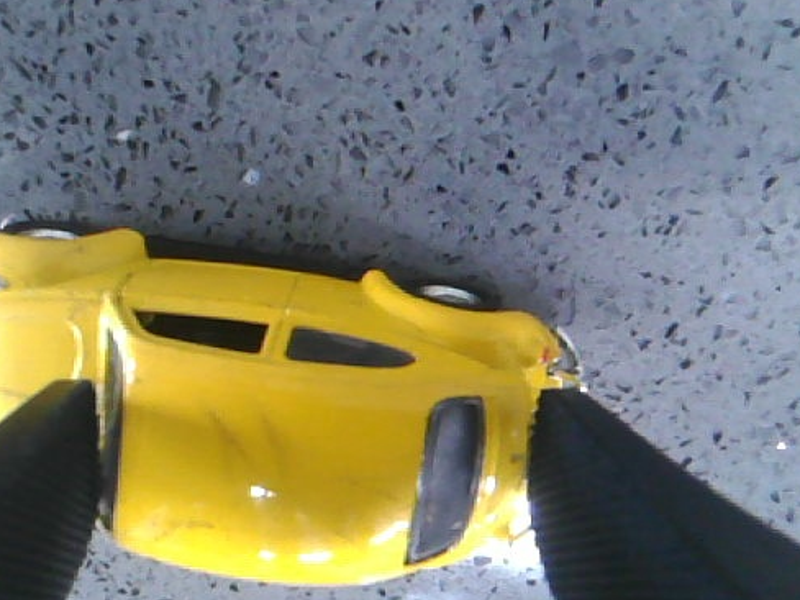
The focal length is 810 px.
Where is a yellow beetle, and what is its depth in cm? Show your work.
Position in the image: (310, 428)
Edges: (214, 573), (265, 267)
Size in the image = sqrt((265 - 214)^2 + (573 - 267)^2) = 310 px
Actual size: about 4.7 cm
Depth = focal length * actual size / size in the image = 810 * 4.7 / 310 = 12.3 cm
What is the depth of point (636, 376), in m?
0.147
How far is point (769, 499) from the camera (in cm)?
15.0
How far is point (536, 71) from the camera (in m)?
0.136
